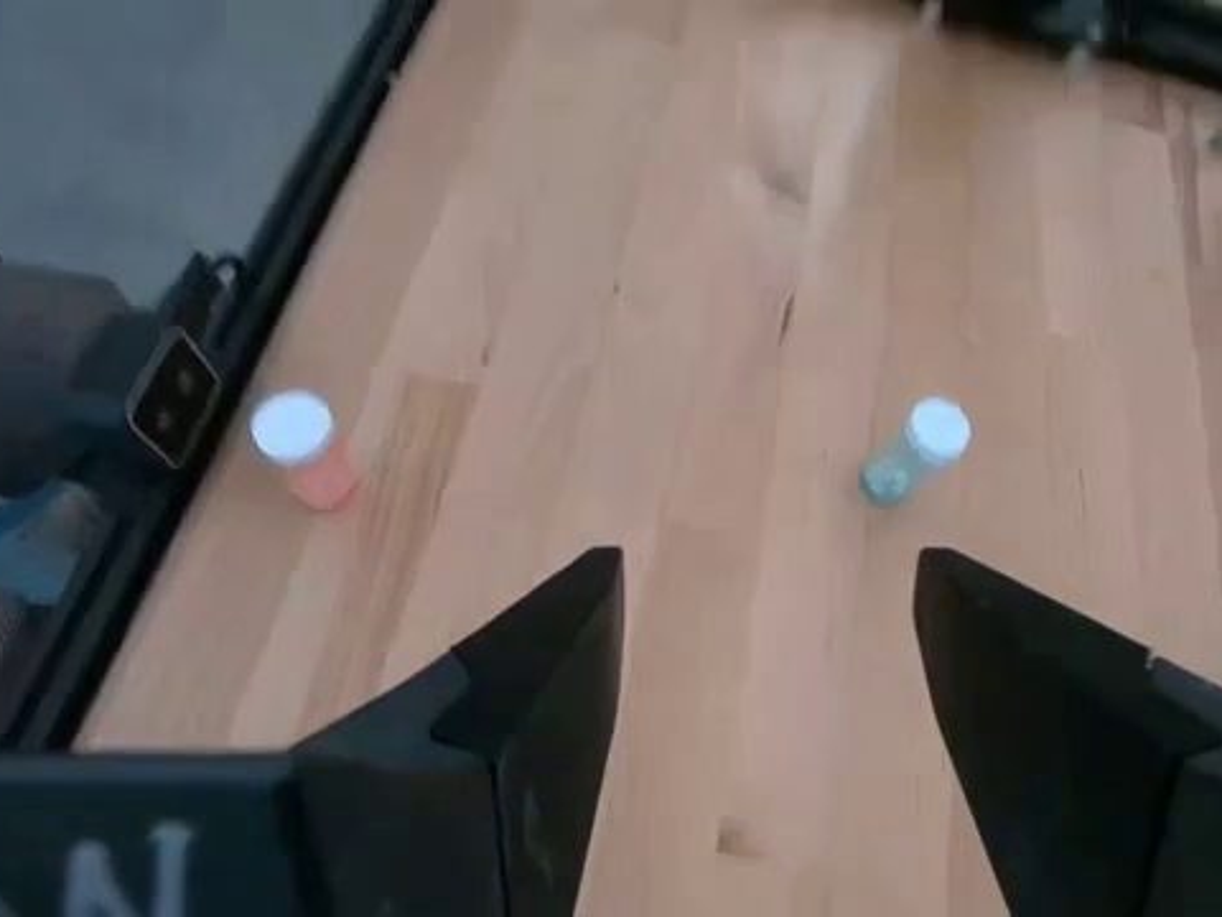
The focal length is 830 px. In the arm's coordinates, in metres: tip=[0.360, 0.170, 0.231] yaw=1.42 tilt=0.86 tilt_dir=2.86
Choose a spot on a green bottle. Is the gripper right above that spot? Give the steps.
Green bottle: at (915, 447)
Spot straight below the gripper: (635, 790)
Error right in the image ≈ 0.108 m
Error up in the image ≈ 0.130 m
Image right, in the arm's axes = (cos(yaw), sin(yaw)) = (cos(1.42), sin(1.42)) = (0.150, 0.989)
Image up, in the arm's axes = (-sin(yaw), cos(yaw)) = (-0.989, 0.150)
Move = error right × image right + error up × image up = 0.108 × (0.150, 0.989) + 0.130 × (-0.989, 0.150) = (-0.112, 0.126) m
Target = tip + move = (0.360, 0.170) + (-0.112, 0.126) = (0.248, 0.296) m
Length of the move = √((-0.112)² + 0.126²) = 0.169 m
Lined up (within 0.02 m)? 0.169 ≥ 0.02, so no
